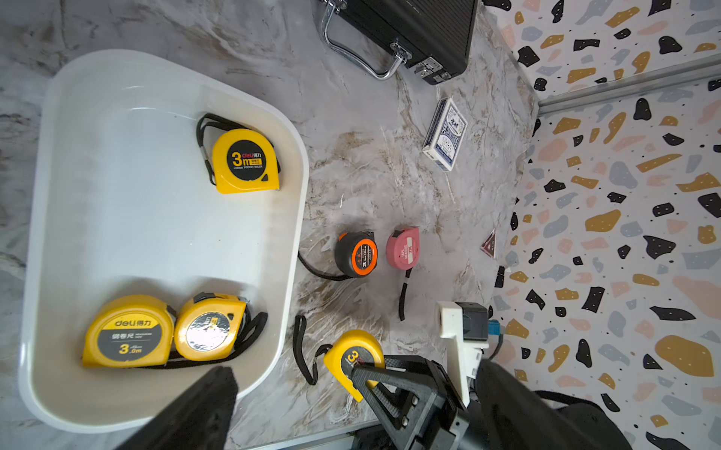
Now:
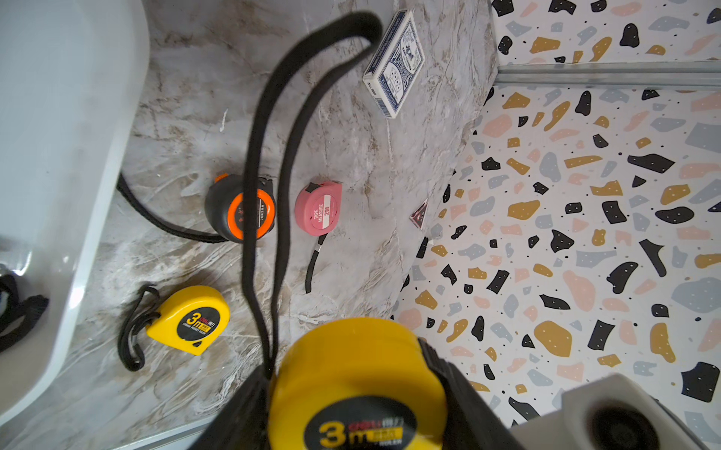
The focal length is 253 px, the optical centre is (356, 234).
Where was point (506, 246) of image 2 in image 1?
[593, 261]
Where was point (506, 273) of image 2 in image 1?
[601, 290]
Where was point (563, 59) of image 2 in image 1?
[604, 79]
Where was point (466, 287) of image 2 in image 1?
[558, 310]
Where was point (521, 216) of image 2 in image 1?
[601, 228]
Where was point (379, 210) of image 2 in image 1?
[450, 245]
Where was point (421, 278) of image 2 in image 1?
[506, 308]
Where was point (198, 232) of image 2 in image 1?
[330, 274]
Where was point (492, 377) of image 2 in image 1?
[616, 408]
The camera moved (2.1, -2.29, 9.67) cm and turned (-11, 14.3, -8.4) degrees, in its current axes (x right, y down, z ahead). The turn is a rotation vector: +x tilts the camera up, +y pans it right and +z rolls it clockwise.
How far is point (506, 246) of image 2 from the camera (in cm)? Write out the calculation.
Same point in image 1: (593, 261)
Lens distortion: small
Corrected for the turn = (593, 261) rotated by (11, -14.3, 8.4) degrees = (492, 236)
Parallax in x = 492 - 506 = -14 px
Pixels from centre = 492 - 356 = 136 px
Depth = (focal length · move right - pixels from centre · move ahead) / parallax = (253 · 2.1 - 136 · 9.67) / (-14) = (531.3 - 1315.12) / (-14) = -783.82 / (-14) = 56.0 cm
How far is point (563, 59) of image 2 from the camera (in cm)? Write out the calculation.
Same point in image 1: (604, 79)
Lens distortion: small, but non-square pixels can throw off triangulation
Estimated depth ≈ 53.2 cm
